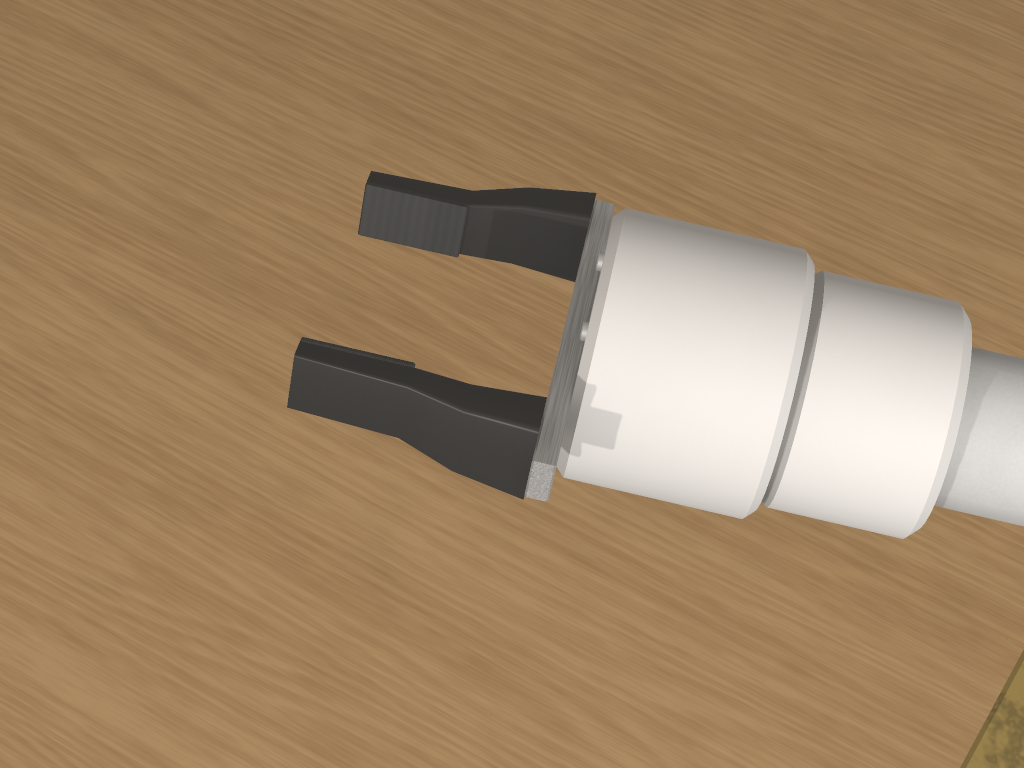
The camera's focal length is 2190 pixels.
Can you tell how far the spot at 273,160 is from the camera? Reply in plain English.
Seen from the camera, the spot at 273,160 lies at a depth of 2.11 meters.
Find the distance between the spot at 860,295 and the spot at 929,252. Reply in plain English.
Measured in 3D, the distance from the spot at 860,295 to the spot at 929,252 is 1.53 meters.
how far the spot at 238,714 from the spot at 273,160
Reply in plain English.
From the spot at 238,714 to the spot at 273,160 it is 0.59 meters.
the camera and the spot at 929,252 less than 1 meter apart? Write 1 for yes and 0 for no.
0
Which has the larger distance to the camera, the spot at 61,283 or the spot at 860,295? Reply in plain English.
Of the spot at 61,283 and the spot at 860,295, the camera is farther from the spot at 61,283.
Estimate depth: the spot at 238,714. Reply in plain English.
The z-distance from the camera to the spot at 238,714 is 1.76 meters.
